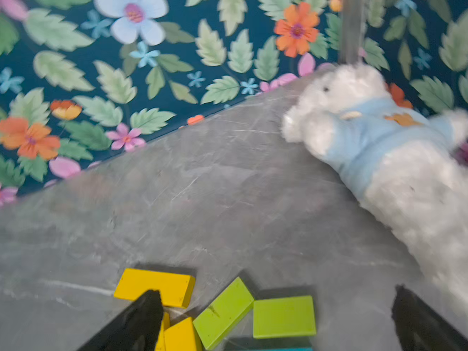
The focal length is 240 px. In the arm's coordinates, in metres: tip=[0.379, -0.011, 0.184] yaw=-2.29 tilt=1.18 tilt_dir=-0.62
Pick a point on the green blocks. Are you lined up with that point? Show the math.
Green blocks: pixel (282, 316)
Where the gripper would land if it went straight down: (308, 350)
Gap right in the picture ≈ -0.022 m
Gap up in the picture ≈ 0.026 m
Picture right, in the arm's axes = (cos(yaw), sin(yaw)) = (cos(-2.29), sin(-2.29)) = (-0.659, -0.752)
Picture up, in the arm's axes = (-sin(yaw), cos(yaw)) = (0.752, -0.659)
Move = gap right · picture right + gap up · picture up = -0.022 · (-0.659, -0.752) + 0.026 · (0.752, -0.659) = (0.034, -0.001) m
New position = tip + move = (0.379, -0.011) + (0.034, -0.001) = (0.413, -0.012) m
Length of the move = √(0.034² + (-0.001)²) = 0.034 m
Lined up (within 0.02 m)? 0.034 ≥ 0.02, so no
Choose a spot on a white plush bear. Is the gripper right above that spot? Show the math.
White plush bear: pixel (417, 180)
Where the gripper would land if it went straight down: (308, 350)
Gap right in the picture ≈ 0.105 m
Gap up in the picture ≈ 0.094 m
Picture right, in the arm's axes = (cos(yaw), sin(yaw)) = (cos(-2.29), sin(-2.29)) = (-0.659, -0.752)
Picture up, in the arm's axes = (-sin(yaw), cos(yaw)) = (0.752, -0.659)
Move = gap right · picture right + gap up · picture up = 0.105 · (-0.659, -0.752) + 0.094 · (0.752, -0.659) = (0.001, -0.141) m
New position = tip + move = (0.379, -0.011) + (0.001, -0.141) = (0.380, -0.152) m
Length of the move = √(0.001² + (-0.141)²) = 0.141 m
Lined up (within 0.02 m)? 0.141 ≥ 0.02, so no
